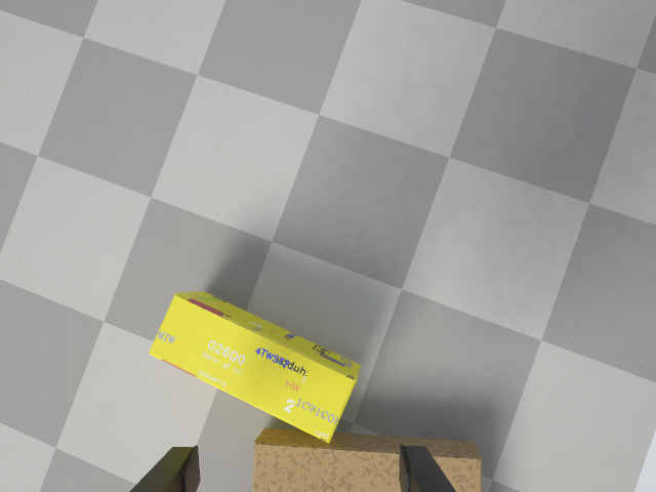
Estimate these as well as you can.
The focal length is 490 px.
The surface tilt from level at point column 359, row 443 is 90°.
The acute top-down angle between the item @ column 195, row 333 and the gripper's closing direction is 24°.
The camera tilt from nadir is 7°.
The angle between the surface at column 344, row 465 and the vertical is 90°.
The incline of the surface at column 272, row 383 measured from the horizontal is 0°.
